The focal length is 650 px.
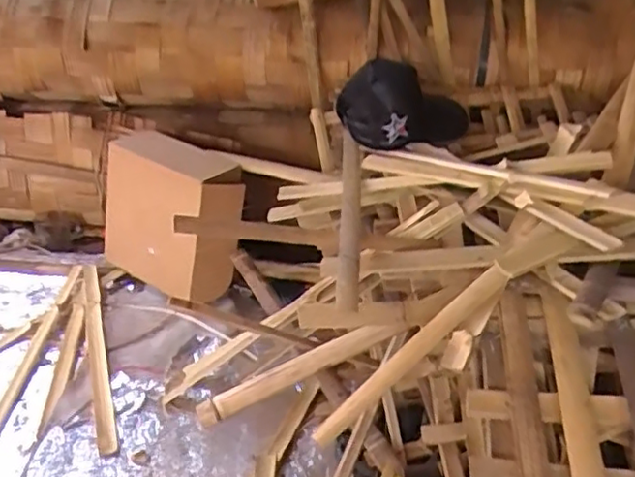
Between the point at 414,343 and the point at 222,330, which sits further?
the point at 222,330

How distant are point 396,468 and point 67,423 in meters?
0.481

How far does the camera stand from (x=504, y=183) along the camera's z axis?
0.917 meters

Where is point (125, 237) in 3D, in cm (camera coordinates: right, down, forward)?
(-38.5, -0.3, 130.4)

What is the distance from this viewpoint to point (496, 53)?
130.4cm

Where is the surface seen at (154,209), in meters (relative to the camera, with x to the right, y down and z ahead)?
(-0.305, -0.053, 1.217)

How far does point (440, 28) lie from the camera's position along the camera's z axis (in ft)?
4.227

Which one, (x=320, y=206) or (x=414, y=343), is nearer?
(x=414, y=343)

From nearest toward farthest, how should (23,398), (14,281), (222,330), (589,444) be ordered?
1. (589,444)
2. (23,398)
3. (222,330)
4. (14,281)

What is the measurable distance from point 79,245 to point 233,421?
650 mm

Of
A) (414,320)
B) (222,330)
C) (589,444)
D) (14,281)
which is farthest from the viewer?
(14,281)

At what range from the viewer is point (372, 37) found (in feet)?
4.261

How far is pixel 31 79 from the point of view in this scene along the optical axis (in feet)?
4.154

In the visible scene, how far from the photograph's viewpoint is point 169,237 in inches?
47.67

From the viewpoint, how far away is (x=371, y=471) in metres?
0.908

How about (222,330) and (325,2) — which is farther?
(325,2)

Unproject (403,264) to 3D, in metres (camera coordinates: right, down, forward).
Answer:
(0.119, 0.036, 0.905)

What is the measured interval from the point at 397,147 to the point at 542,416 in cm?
50.4

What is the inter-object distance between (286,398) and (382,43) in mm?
720

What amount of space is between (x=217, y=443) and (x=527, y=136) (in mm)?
735

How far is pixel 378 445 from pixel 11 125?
0.969 metres

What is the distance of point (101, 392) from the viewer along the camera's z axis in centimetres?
100.4

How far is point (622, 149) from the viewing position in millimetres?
995
